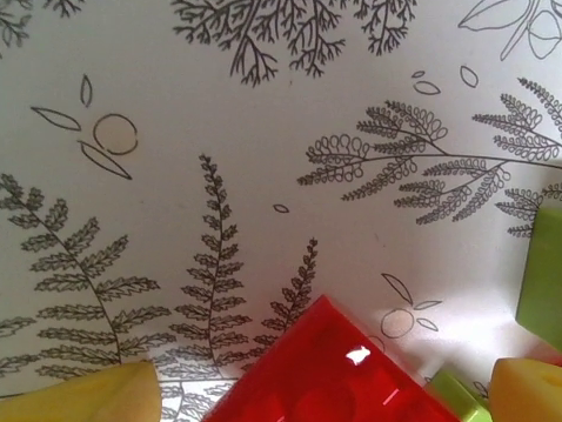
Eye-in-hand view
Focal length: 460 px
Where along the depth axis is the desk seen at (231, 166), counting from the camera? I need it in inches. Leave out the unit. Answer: 4
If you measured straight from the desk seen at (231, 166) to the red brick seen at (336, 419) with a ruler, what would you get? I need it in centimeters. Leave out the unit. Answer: 5
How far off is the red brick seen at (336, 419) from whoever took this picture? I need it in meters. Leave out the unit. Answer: 0.08
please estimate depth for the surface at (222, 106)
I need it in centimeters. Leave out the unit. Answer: 9
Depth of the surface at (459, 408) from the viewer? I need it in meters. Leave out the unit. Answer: 0.10
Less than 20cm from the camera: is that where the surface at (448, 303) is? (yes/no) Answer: yes
